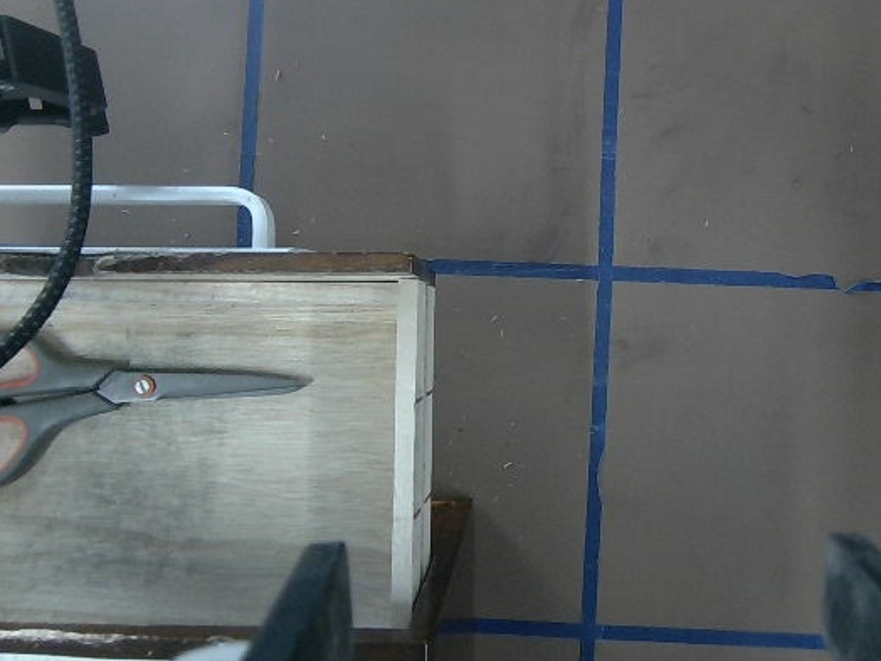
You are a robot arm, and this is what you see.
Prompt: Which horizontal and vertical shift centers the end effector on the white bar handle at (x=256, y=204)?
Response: left by 142 mm and up by 69 mm

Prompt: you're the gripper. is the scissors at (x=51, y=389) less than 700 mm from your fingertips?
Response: yes

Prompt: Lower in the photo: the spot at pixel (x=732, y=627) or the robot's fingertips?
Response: the spot at pixel (x=732, y=627)

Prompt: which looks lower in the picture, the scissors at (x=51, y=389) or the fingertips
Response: the fingertips

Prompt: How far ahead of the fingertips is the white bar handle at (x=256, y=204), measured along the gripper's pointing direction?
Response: around 220 mm

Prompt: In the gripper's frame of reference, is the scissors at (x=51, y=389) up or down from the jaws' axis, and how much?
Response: down by 24 mm

